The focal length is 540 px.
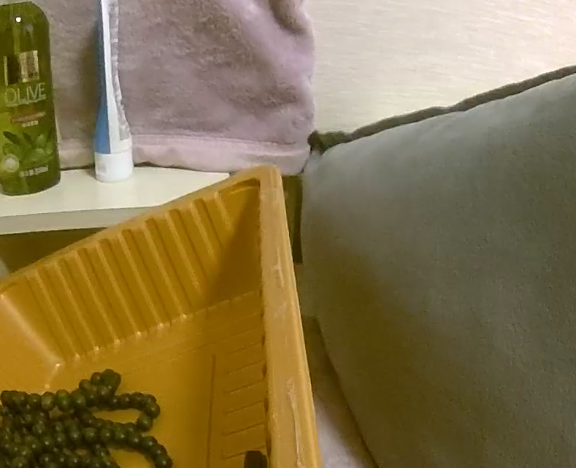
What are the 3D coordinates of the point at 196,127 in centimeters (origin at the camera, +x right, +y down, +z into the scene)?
(-6.5, -7.8, 39.2)

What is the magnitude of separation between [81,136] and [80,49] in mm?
65

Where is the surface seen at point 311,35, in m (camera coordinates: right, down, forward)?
(0.017, -0.146, 0.384)

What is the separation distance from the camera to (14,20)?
1.010 ft

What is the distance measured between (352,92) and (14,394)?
1.107 feet

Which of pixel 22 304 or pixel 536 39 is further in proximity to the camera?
pixel 536 39

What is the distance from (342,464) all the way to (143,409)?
106 mm

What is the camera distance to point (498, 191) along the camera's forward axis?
217mm

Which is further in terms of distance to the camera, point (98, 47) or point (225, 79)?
point (225, 79)

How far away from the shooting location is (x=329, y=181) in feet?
1.15

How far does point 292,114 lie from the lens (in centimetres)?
39.7

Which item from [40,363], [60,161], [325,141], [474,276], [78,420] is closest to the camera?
[474,276]

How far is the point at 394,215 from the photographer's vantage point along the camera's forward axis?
0.27m

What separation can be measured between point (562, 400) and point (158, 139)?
0.32 metres

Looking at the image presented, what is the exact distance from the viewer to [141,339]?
31.5 cm

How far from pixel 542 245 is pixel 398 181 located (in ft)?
0.32

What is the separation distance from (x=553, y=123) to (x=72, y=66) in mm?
307

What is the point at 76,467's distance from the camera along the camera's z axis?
223 mm

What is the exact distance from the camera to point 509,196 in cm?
21.2

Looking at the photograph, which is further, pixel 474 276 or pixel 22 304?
pixel 22 304

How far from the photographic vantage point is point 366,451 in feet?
0.89

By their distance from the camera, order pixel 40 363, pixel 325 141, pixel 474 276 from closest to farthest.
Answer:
pixel 474 276 < pixel 40 363 < pixel 325 141

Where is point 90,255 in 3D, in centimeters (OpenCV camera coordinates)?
(-11.8, 1.0, 31.6)
